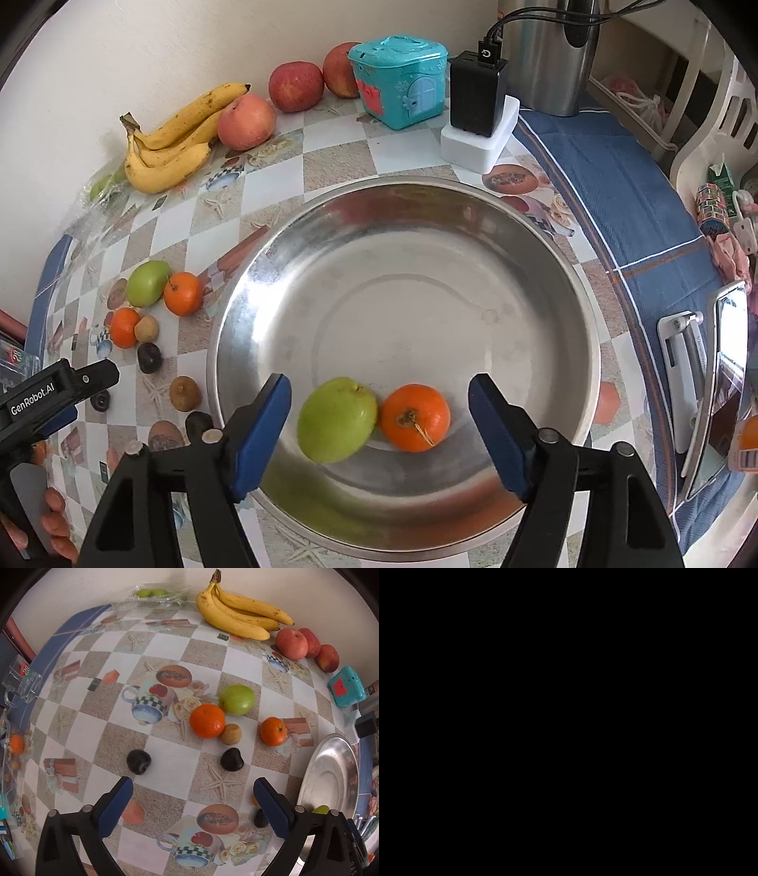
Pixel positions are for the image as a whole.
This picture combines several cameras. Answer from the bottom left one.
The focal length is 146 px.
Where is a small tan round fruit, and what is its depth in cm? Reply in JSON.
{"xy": [231, 734], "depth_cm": 15.8}
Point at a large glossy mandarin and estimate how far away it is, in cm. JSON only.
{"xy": [207, 721], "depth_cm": 15.1}
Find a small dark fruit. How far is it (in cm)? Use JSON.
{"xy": [260, 819], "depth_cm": 14.0}
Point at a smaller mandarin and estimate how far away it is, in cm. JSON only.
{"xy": [273, 731], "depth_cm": 15.5}
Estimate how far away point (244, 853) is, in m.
0.138
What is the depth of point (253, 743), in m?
0.179
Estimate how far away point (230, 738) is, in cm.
16.0
